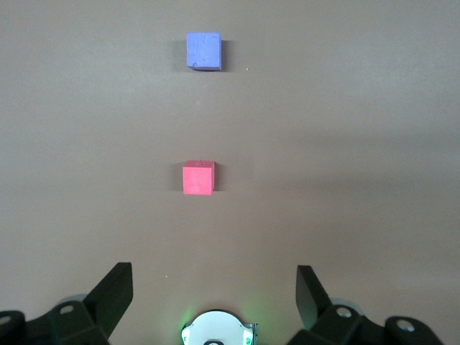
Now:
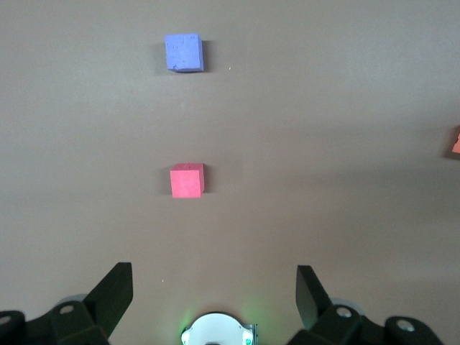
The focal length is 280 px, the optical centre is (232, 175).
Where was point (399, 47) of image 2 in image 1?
[414, 57]
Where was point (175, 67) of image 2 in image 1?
[194, 64]
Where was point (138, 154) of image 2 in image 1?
[150, 149]
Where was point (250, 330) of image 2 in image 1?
[250, 330]
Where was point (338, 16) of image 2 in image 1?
[357, 24]
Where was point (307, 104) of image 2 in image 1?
[320, 109]
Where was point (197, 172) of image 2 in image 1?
[209, 169]
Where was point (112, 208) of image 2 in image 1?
[120, 202]
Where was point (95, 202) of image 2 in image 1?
[103, 194]
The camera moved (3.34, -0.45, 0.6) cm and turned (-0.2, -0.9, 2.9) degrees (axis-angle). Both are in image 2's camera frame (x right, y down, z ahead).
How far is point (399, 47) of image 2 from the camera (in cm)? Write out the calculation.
In image 1: (414, 57)
Lens distortion: small
With the camera's turn undone = (414, 57) rotated by (0.2, 0.9, -2.9) degrees = (414, 45)
Shift in x = 414 - 399 = 15 px
Pixels from centre = 414 - 232 = 182 px
Depth = (focal length * move right - pixels from centre * move ahead) / shift = (280 * 3.34 - 182 * 0.6) / 15 = (935.2 - 109.2) / 15 = 826 / 15 = 55.1 cm
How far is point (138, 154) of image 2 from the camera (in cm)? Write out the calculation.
In image 1: (150, 149)
Lens distortion: small
With the camera's turn undone = (150, 149) rotated by (0.2, 0.9, -2.9) degrees = (154, 152)
Shift in x = 154 - 138 = 16 px
Pixels from centre = 154 - 232 = -78 px
Depth = (focal length * move right - pixels from centre * move ahead) / shift = (280 * 3.34 - (-78) * 0.6) / 16 = (935.2 - (-46.8)) / 16 = 982 / 16 = 61.4 cm
